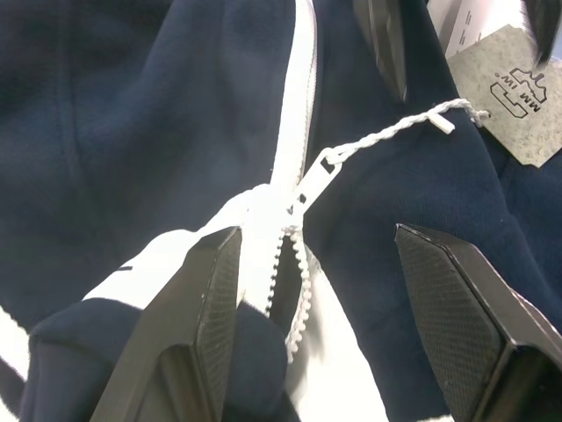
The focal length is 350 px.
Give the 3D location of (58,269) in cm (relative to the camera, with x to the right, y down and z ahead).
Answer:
(-8.3, 2.1, 12.7)

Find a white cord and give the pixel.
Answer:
(395, 131)

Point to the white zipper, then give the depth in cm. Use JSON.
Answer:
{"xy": [294, 149], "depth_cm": 13.8}

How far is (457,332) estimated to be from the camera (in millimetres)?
70

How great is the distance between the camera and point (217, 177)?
141 mm

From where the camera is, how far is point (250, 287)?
10.5 cm

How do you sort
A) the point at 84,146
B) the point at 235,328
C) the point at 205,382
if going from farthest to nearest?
the point at 84,146
the point at 235,328
the point at 205,382

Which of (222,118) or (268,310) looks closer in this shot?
(268,310)

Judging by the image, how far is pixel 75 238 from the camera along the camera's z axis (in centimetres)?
13.0

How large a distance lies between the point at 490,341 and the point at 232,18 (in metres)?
0.153

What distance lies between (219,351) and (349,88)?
0.402 feet

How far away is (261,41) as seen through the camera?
0.497 feet

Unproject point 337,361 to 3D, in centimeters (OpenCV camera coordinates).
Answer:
(2.0, 5.4, 12.4)

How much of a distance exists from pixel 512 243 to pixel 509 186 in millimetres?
40

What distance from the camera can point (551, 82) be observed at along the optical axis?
15.8cm

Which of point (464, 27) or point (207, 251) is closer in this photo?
point (207, 251)

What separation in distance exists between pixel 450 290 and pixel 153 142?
0.116m

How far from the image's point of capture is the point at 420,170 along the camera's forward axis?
13.7 cm

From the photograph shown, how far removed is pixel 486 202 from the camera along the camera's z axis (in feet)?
0.424
